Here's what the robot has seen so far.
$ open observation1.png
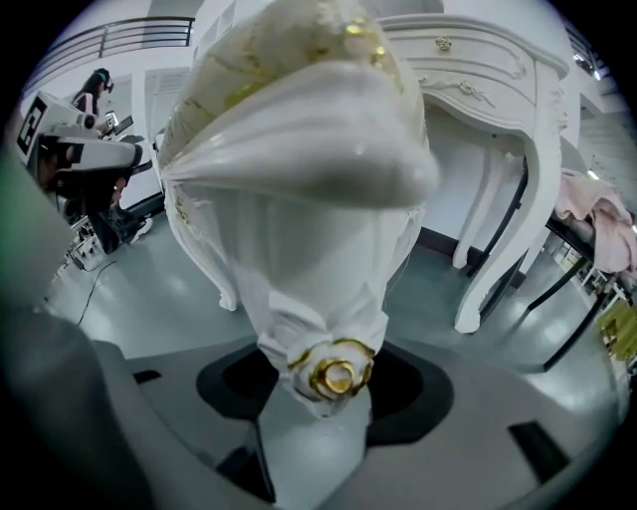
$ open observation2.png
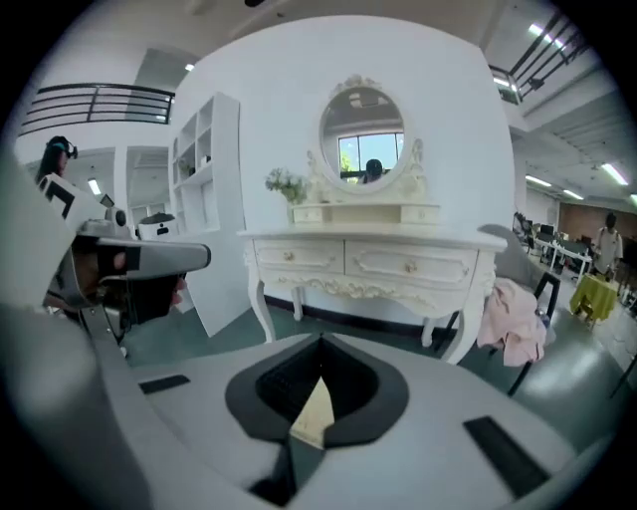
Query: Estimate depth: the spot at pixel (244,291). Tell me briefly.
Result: Estimated at 49.4 inches.
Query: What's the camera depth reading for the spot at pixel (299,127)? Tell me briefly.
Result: It's about 30.0 inches away.
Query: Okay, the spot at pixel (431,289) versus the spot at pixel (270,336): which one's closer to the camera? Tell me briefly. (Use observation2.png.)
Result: The spot at pixel (431,289) sits closer.
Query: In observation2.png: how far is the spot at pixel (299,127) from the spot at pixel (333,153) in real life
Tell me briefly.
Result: They're about 11.9 inches apart.
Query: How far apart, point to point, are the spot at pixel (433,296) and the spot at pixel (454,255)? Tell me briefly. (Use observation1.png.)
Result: Best guess: 11.9 inches.
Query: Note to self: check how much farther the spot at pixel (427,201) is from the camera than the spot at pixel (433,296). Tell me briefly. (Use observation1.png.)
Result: Just about 4.7 inches.
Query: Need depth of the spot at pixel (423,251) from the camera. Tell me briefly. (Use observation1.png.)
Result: 27.2 inches or so.
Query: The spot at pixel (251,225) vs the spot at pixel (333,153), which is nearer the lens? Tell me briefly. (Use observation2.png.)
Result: Looks like the spot at pixel (333,153).
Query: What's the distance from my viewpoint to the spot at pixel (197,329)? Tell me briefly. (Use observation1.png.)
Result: I'd estimate 14.4 inches.
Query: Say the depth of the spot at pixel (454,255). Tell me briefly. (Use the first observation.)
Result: Around 24.0 inches.
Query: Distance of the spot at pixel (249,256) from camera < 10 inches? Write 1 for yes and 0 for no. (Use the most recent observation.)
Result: 0
